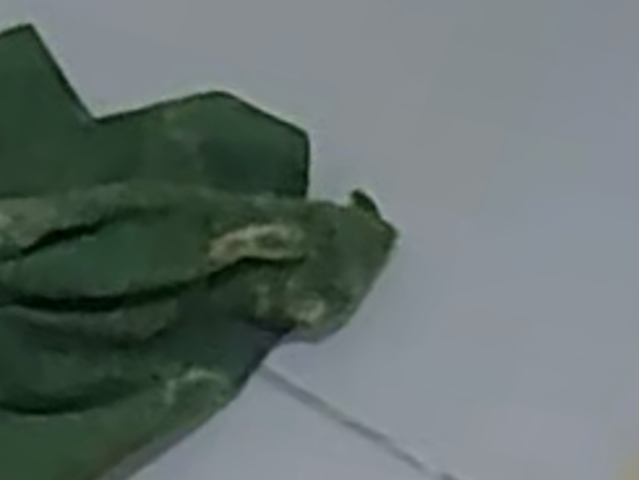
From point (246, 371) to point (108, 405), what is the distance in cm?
5.8

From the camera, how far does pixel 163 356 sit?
20.49 inches

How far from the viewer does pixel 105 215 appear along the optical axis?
509mm

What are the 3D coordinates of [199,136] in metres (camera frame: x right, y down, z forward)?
(-0.039, -0.034, 0.565)

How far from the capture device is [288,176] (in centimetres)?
56.8

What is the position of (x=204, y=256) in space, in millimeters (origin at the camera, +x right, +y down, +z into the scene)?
(-34, 5, 516)

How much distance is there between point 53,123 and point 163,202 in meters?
0.088

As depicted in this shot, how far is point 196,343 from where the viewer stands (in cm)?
53.0

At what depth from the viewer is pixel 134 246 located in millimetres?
512

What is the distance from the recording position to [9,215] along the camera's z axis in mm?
499

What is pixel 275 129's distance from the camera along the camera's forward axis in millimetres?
575

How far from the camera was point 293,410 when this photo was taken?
547 millimetres

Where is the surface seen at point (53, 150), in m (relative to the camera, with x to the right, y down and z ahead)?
(-0.090, -0.030, 0.578)

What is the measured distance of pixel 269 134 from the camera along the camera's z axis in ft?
1.886
